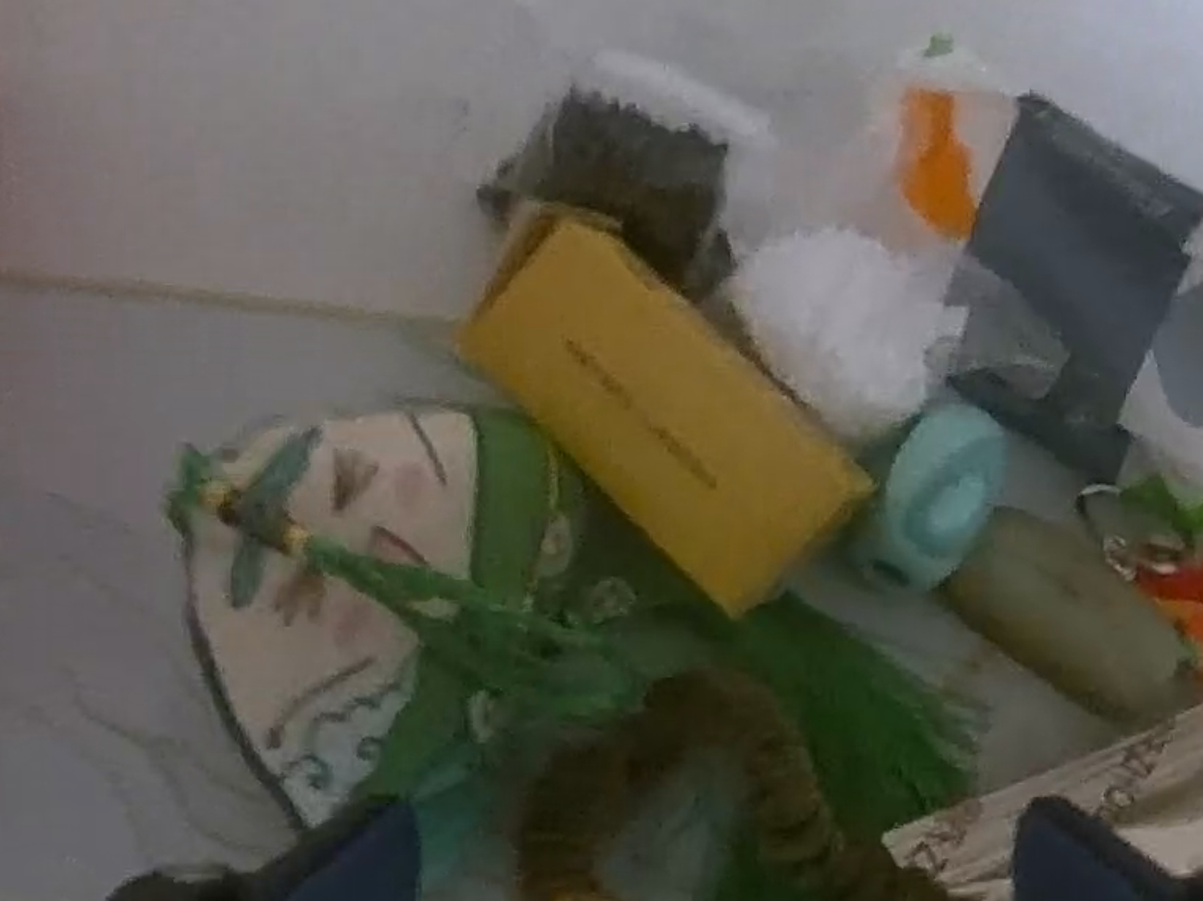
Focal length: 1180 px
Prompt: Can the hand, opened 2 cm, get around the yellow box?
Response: No

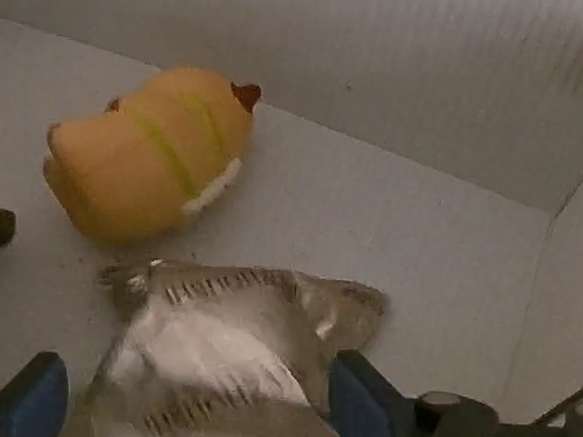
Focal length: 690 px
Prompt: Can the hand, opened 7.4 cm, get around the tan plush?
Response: Yes

